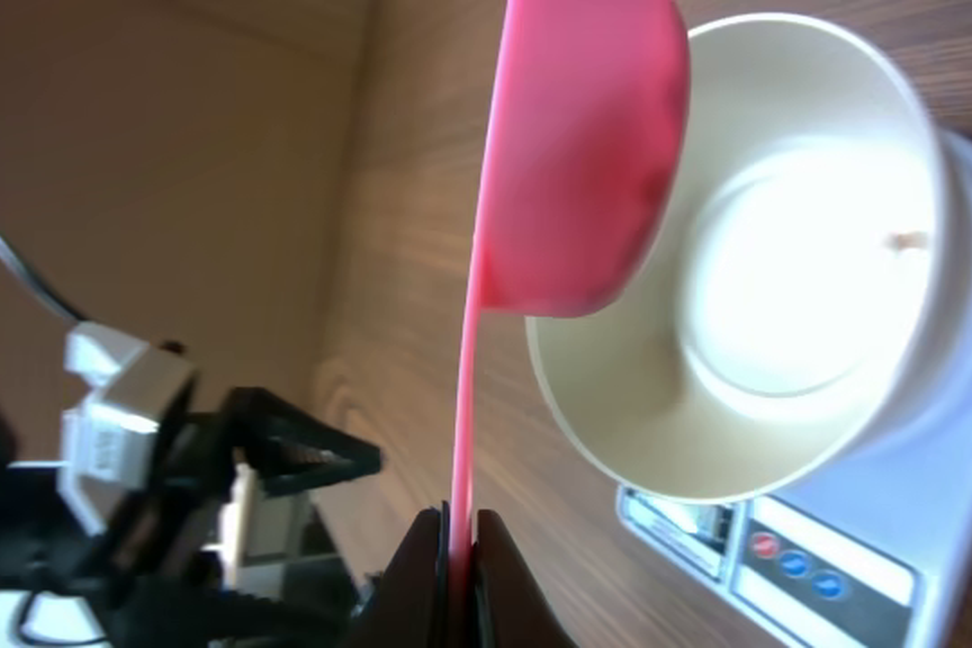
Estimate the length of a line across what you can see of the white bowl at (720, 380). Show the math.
Actual size ≈ 15.2 cm
Edge pixels: (637, 487), (881, 55)
Apparent size = sqrt((881 - 637)^2 + (487 - 55)^2) = 496 px
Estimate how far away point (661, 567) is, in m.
0.324
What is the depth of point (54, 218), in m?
0.787
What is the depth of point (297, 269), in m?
0.935
